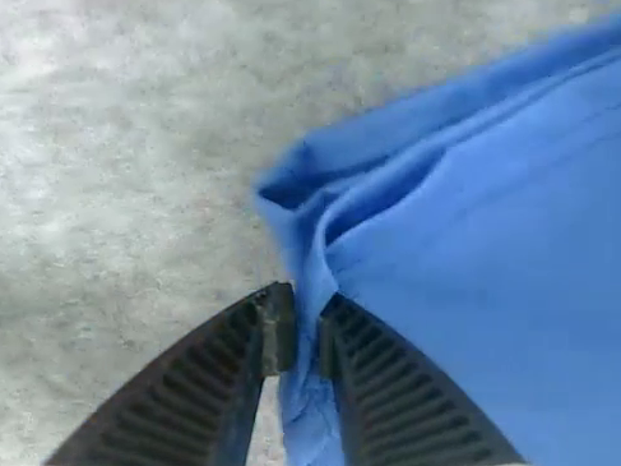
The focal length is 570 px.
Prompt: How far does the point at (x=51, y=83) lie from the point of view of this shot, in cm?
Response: Depth: 15.4 cm.

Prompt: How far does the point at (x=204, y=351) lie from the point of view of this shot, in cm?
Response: Depth: 10.8 cm.

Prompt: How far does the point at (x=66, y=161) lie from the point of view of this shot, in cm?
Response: Depth: 16.3 cm.

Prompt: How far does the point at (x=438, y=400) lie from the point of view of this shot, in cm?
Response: Depth: 9.5 cm.

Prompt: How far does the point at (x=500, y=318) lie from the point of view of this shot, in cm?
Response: Depth: 16.2 cm.

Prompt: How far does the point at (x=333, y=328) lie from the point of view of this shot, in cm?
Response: Depth: 12.0 cm.

